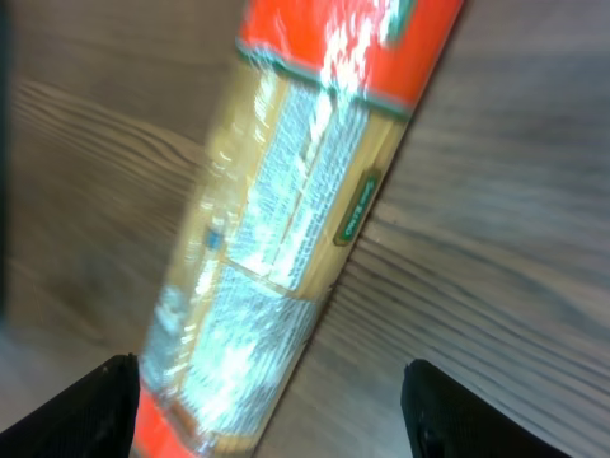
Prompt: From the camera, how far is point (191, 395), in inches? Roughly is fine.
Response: 8

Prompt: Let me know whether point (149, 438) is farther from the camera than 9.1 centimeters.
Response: Yes.

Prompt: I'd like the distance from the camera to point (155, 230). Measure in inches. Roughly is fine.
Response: 10

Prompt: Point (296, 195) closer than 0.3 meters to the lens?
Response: Yes.

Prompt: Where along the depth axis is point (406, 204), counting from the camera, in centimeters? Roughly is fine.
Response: 17

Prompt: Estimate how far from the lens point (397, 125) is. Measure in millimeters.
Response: 159

